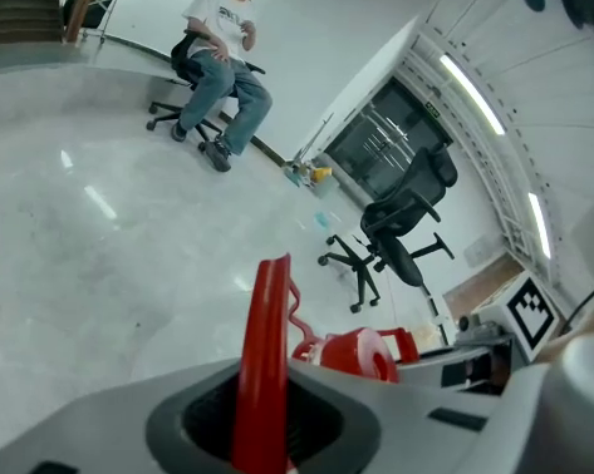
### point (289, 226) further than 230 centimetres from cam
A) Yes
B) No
B

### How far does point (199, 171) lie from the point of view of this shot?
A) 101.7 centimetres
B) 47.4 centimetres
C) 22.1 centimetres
A

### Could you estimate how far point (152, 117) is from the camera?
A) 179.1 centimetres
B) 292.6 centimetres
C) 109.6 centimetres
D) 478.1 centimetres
C

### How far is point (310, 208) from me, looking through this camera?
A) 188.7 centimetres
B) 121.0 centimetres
A

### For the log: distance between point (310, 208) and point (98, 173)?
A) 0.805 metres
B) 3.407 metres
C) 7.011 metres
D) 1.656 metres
D

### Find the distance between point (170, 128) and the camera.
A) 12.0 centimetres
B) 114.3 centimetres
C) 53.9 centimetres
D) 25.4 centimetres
B

